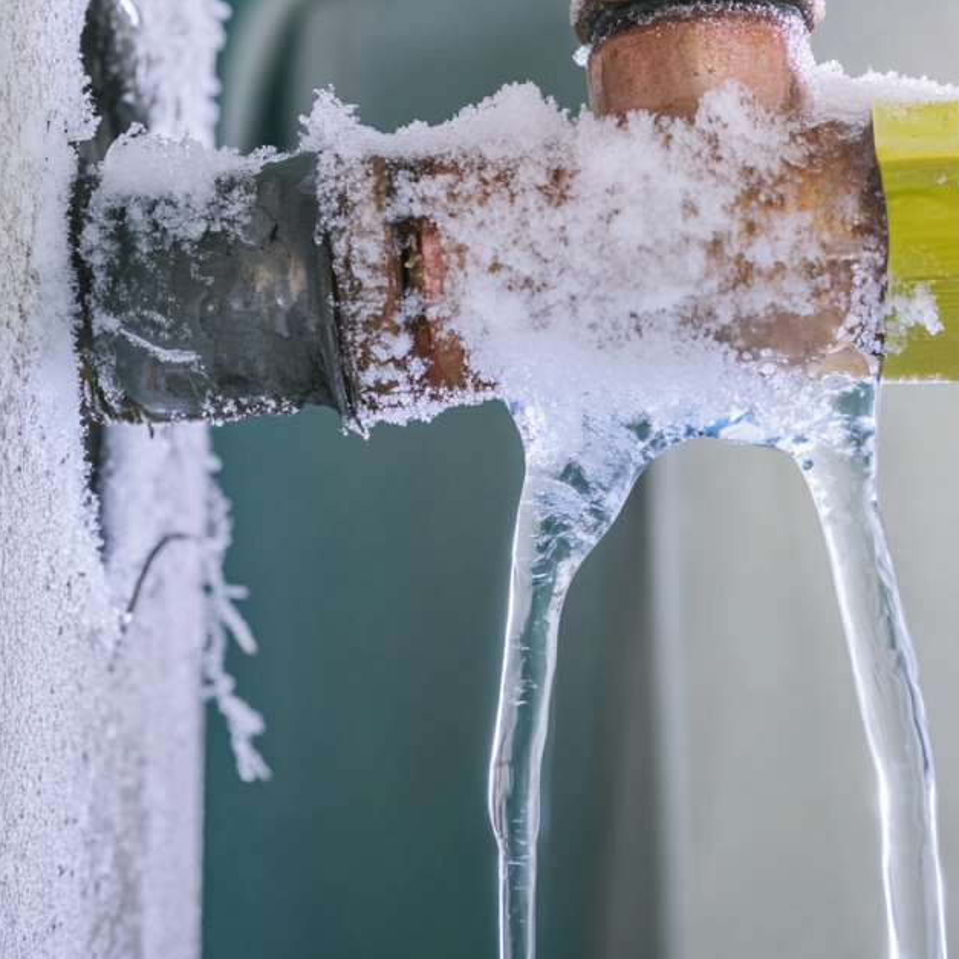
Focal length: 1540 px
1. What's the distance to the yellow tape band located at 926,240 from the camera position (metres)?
That's 0.139 m.
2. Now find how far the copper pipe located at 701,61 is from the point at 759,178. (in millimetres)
Straight line: 17 mm.
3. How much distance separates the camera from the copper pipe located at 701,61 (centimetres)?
Close to 15.0 cm.
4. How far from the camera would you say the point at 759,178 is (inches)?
About 5.5 in.
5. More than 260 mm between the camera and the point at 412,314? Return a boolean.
false
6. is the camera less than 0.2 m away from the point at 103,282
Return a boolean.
true
